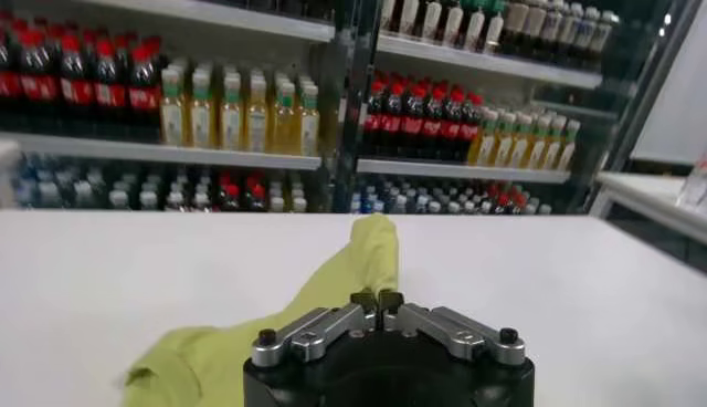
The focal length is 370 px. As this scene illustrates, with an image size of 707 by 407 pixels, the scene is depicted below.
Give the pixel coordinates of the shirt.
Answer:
[322,299]

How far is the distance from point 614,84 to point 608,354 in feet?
3.904

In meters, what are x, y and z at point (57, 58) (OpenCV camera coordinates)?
(-0.690, -0.352, 0.842)

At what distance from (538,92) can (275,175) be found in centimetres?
117.5

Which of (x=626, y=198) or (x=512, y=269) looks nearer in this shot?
(x=512, y=269)

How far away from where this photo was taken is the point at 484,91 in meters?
1.524

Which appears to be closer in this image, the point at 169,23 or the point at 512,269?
the point at 512,269

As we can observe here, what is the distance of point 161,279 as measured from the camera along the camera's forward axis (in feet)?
1.321

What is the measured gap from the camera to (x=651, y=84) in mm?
2071

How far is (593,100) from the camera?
1317 millimetres

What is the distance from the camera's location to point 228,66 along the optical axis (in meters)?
1.142

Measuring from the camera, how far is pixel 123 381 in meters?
0.290

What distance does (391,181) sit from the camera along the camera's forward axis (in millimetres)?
1407

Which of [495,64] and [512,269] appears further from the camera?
[495,64]

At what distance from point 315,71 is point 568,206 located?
1.086 m

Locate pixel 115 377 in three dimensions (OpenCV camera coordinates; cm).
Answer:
(-19.3, 13.6, 29.1)

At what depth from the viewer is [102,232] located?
460 millimetres

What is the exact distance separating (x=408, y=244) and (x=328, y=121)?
1.871 feet
